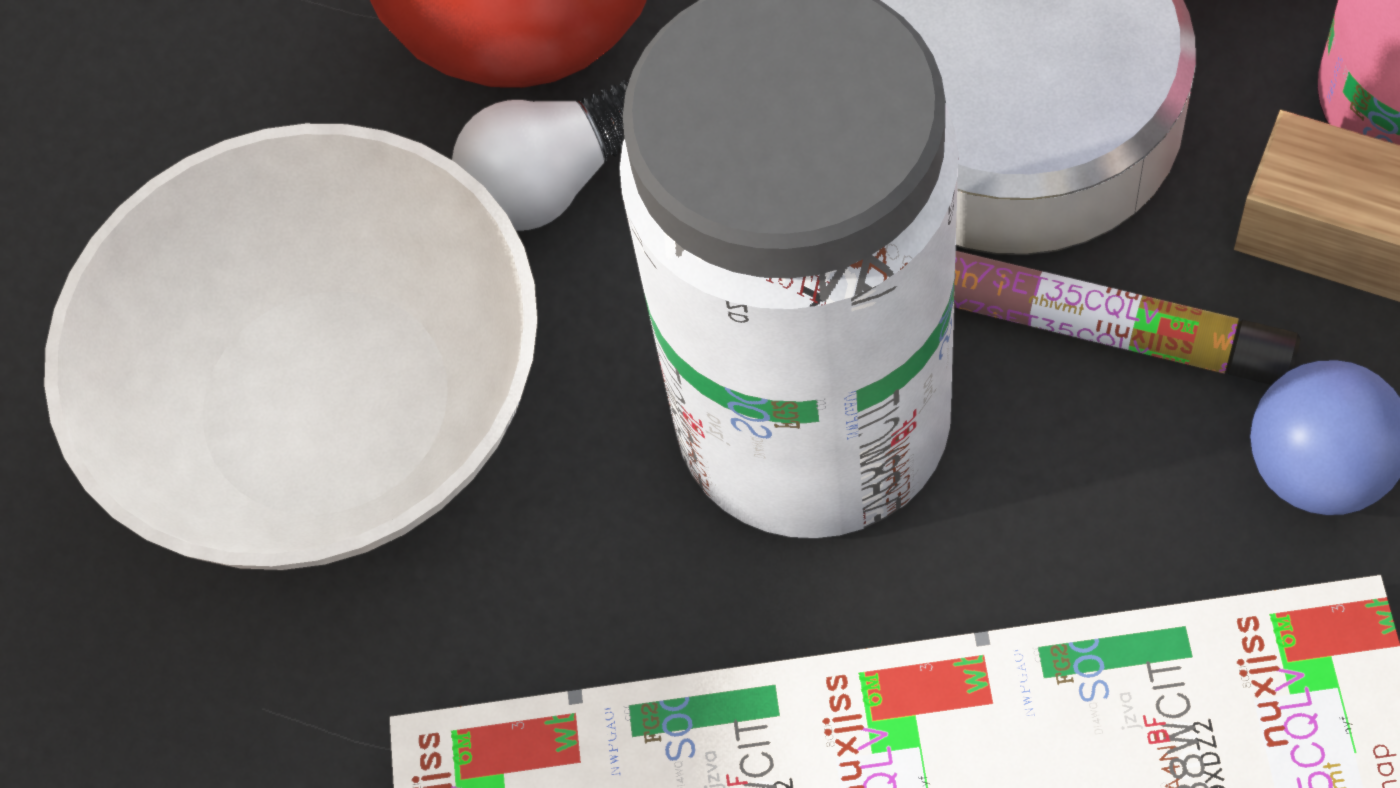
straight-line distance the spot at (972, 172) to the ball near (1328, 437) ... 10.2 centimeters.
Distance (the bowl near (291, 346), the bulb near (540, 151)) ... 7.9 centimeters.
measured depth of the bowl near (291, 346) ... 56.1 centimeters.
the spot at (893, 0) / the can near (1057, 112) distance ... 5.1 centimeters.
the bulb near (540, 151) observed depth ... 55.0 centimeters.
